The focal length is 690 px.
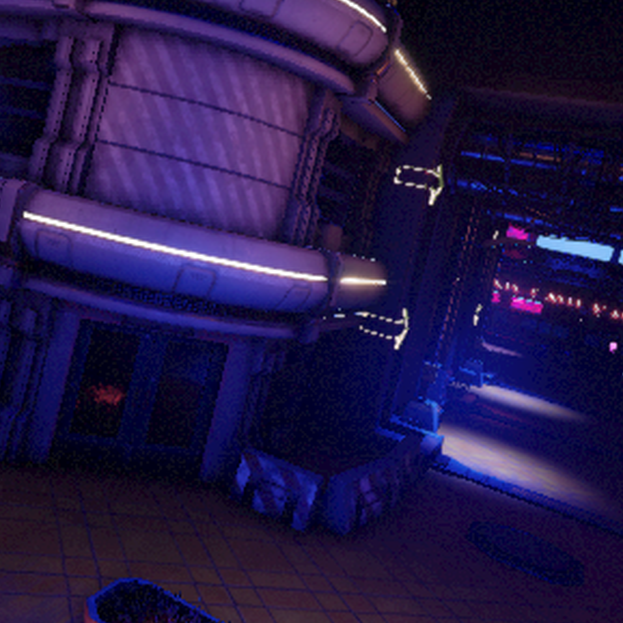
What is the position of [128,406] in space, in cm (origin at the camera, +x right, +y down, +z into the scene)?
(-336, 166, 1246)

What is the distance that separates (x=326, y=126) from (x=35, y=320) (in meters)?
6.32

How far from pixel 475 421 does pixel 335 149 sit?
13.4m

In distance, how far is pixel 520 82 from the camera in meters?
16.4

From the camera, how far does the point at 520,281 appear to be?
6516cm

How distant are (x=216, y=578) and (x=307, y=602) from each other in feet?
4.23

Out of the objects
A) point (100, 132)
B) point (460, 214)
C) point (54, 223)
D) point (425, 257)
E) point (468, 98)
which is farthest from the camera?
point (460, 214)

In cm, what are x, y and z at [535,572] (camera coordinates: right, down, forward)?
(381, 447, 1379)

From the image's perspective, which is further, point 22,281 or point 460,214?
point 460,214

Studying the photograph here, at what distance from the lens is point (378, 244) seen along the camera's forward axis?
17.9 meters

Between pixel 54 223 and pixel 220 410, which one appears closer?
pixel 54 223

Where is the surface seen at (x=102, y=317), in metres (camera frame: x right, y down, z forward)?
(-3.71, 0.08, 11.84)

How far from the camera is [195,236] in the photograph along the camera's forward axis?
10764 millimetres

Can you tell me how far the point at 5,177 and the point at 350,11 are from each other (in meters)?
6.75

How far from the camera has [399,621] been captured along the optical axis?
1062 centimetres

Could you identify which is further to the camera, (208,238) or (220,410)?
(220,410)

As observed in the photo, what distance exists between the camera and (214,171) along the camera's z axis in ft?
37.8

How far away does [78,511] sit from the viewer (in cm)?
1070

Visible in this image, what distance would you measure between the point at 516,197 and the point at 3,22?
559 inches

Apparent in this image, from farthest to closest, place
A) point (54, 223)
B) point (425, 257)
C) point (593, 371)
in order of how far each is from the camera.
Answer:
point (593, 371), point (425, 257), point (54, 223)

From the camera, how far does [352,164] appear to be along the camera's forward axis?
16.8m

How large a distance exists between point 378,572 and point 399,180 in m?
9.48

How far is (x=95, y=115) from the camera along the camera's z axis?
11.0 meters
